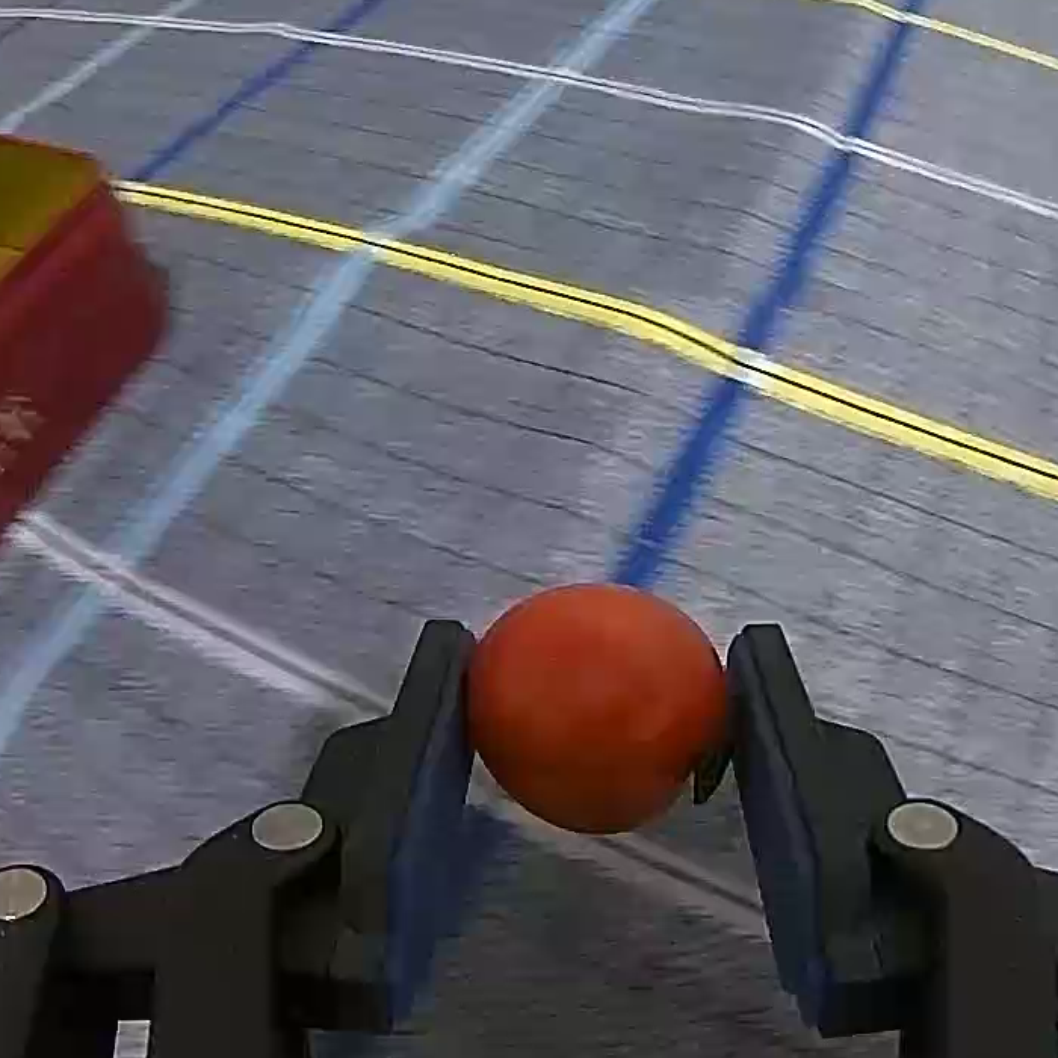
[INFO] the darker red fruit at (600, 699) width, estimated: 0.029 m
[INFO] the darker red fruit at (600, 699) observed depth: 0.100 m
